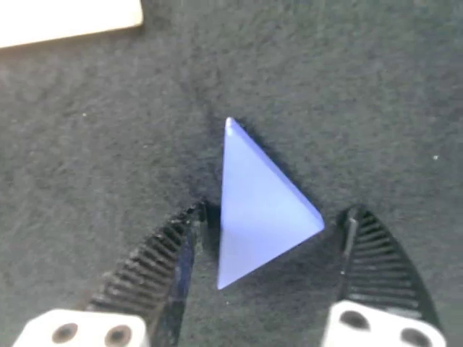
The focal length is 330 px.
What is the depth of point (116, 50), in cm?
9.4
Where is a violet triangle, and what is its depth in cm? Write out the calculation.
Location: (260, 202)
Edge pixels: (220, 202), (314, 207)
Apparent size = sqrt((314 - 220)^2 + (207 - 202)^2) = 94 px
Physical size ≈ 3.2 cm
Distance from the camera = focal length * physical size / apparent size = 330 * 3.2 / 94 = 11.2 cm
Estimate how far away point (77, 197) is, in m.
0.118
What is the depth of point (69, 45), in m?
0.094
